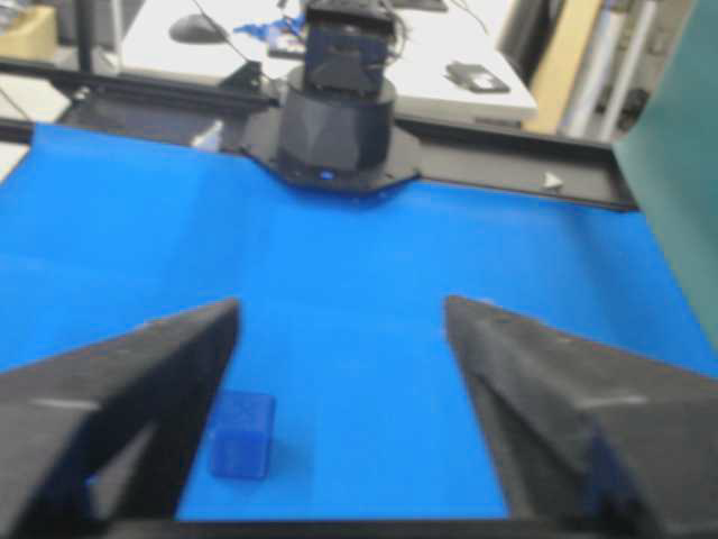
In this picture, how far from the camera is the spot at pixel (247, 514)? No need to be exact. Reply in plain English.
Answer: Seen from the camera, the spot at pixel (247, 514) lies at a depth of 44 cm.
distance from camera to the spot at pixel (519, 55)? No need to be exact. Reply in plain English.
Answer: The depth of the spot at pixel (519, 55) is 197 cm.
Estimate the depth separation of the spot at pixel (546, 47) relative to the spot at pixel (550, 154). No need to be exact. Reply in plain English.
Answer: Along the optical axis, the spot at pixel (546, 47) is offset behind the spot at pixel (550, 154) by 106 cm.
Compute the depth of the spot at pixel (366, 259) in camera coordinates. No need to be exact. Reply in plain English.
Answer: The distance between the camera and the spot at pixel (366, 259) comes out to 68 cm.
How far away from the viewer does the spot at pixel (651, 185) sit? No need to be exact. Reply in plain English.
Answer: The z-distance from the camera to the spot at pixel (651, 185) is 82 cm.
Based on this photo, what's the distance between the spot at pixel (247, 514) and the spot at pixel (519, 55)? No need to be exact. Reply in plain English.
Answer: The spot at pixel (247, 514) and the spot at pixel (519, 55) sit about 177 cm from each other.
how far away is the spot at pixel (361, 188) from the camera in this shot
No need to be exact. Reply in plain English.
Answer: The spot at pixel (361, 188) sits 74 cm from the camera.
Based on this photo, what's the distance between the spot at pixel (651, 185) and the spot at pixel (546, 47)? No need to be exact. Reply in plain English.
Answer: Straight-line distance, the spot at pixel (651, 185) to the spot at pixel (546, 47): 126 cm.
